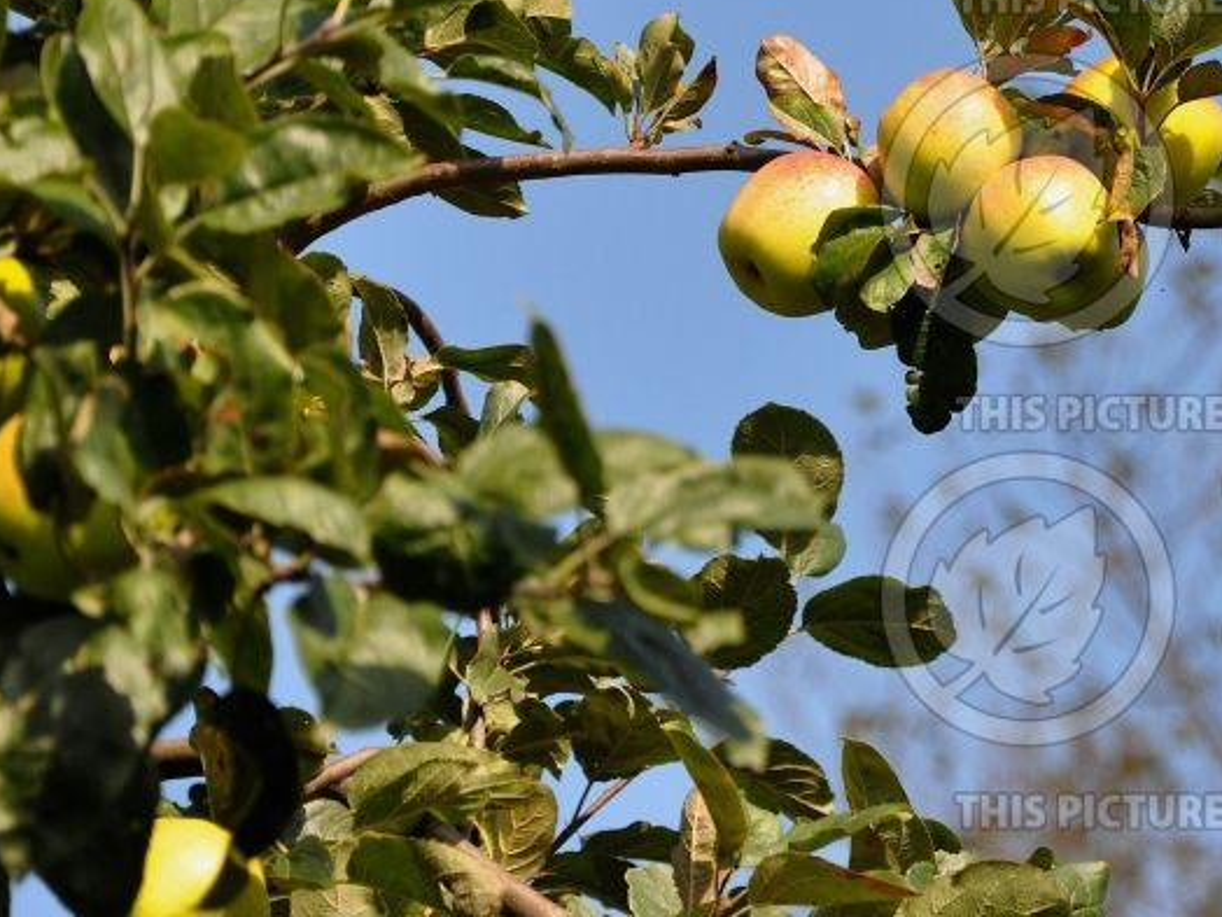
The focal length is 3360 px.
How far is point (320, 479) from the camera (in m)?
1.225
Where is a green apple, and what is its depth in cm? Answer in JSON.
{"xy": [36, 530], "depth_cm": 126.2}
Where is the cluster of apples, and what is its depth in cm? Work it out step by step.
Pixel: (982, 197)
Edges: (717, 234), (1220, 159)
Apparent span = √((1220 − 717)² + (234 − 159)²) = 509 px
Real span ≈ 27.3 cm
Depth = focal length × real span / apparent span = 3360 × 27.3 / 509 = 180.2 cm
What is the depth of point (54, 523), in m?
1.254
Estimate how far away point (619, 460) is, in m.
1.199
